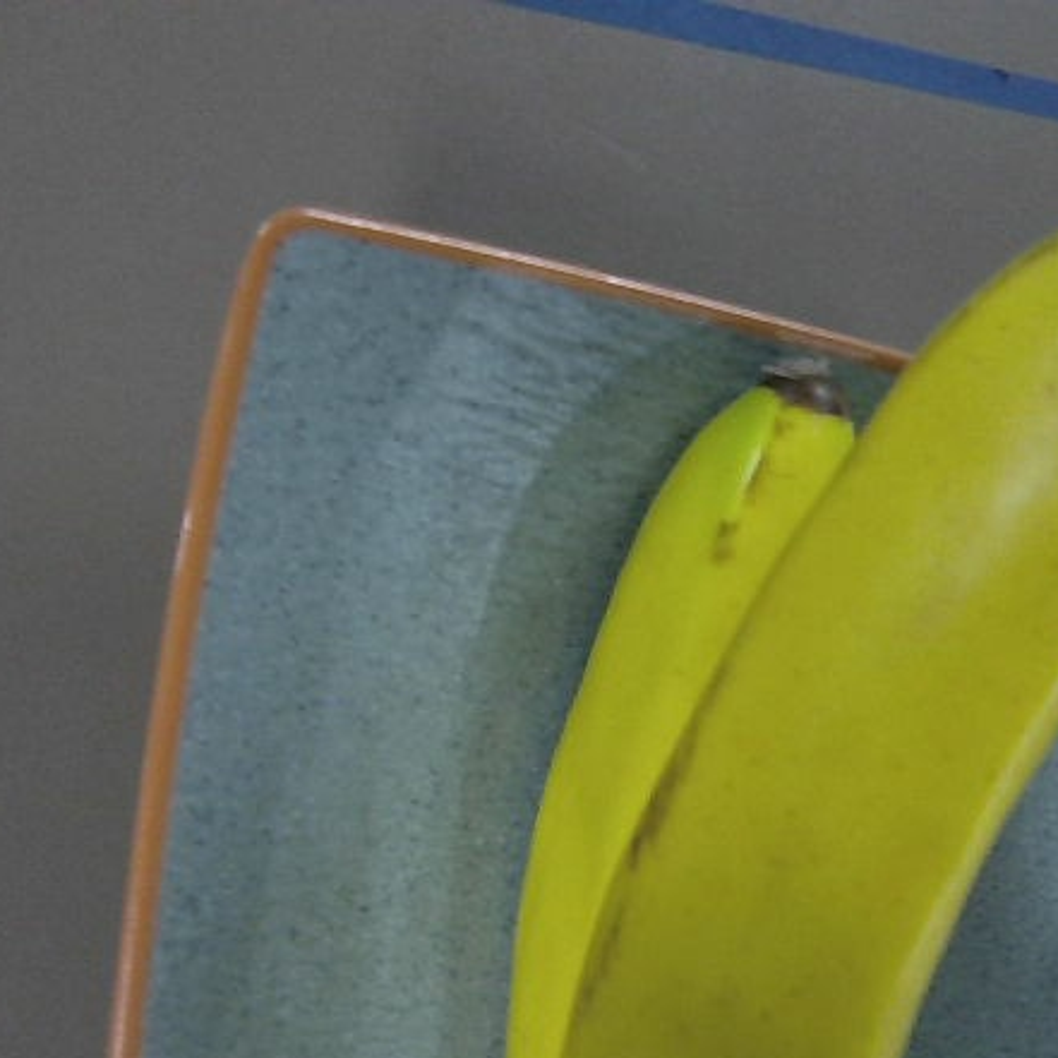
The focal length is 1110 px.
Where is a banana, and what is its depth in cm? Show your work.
Location: (922, 641)
Edges: (752, 610), (1044, 754)
Size in the image = √((1044 - 752)² + (754 - 610)²) = 326 px
Physical size ≈ 3.4 cm
Depth = focal length · physical size / size in the image = 1110 · 3.4 / 326 = 11.6 cm
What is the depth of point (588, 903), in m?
0.15
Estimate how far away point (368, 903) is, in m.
0.17
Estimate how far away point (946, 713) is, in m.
0.11
